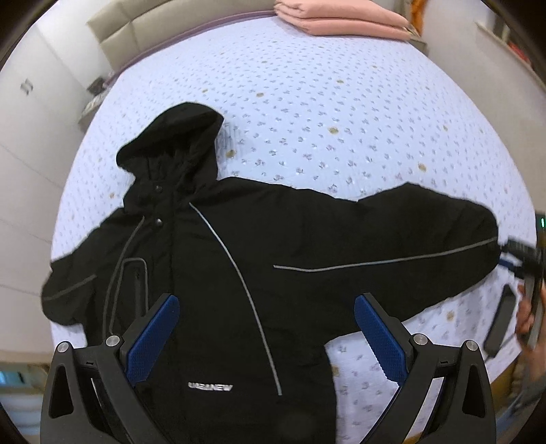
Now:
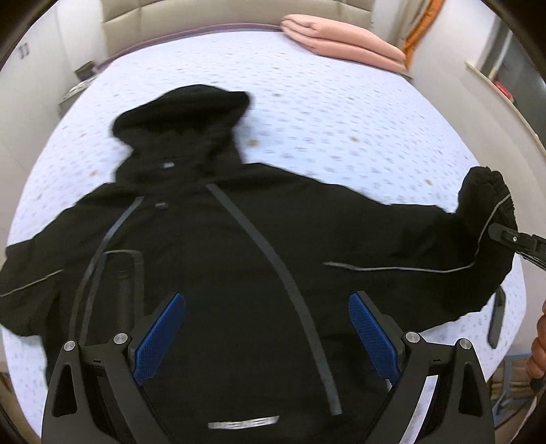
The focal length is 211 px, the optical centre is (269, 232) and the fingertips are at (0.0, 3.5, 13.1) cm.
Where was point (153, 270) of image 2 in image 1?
[154, 274]
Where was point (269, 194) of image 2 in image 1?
[235, 206]
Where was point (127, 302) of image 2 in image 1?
[140, 296]
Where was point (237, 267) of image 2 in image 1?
[208, 269]
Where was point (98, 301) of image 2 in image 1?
[122, 297]
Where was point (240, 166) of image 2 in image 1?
[215, 182]
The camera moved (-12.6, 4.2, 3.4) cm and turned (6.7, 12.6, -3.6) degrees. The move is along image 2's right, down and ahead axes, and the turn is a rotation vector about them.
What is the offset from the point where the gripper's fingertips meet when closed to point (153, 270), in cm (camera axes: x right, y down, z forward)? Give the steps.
Same point in image 1: (154, 274)
Lens distortion: too large to triangulate
Estimated depth ≈ 22.4 cm
Right of the camera ≈ -14.1 cm
Down from the camera ≈ 4.6 cm
From the fingertips = (right, down, depth) - fingertips = (-14.1, 4.6, 22.4) - (0.0, 3.5, 13.1) = (-14.1, 1.1, 9.3) cm
Between the fingers? no
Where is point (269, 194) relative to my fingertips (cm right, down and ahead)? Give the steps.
Same point in image 1: (235, 206)
Lens distortion: small
Corrected for the turn = (235, 206) rotated by (-6.7, -12.6, 3.6) degrees = (186, 226)
Disparity in x = 186 - 269 = -83 px
Pixels from centre = 186 - 269 = -83 px
Depth = (focal length · move right - pixels from centre · move ahead) / disparity = (211 · (-12.6) - (-83) · 3.4) / (-83) = (-2658.6 - (-282.2)) / (-83) = -2376.4 / (-83) = 28.6 cm
Right of the camera ≈ -0.1 cm
Down from the camera ≈ -5.3 cm
From the fingertips = (right, down, depth) - fingertips = (-0.1, -5.3, 28.6) - (0.0, 3.5, 13.1) = (-0.1, -8.8, 15.5) cm
Between the fingers? no
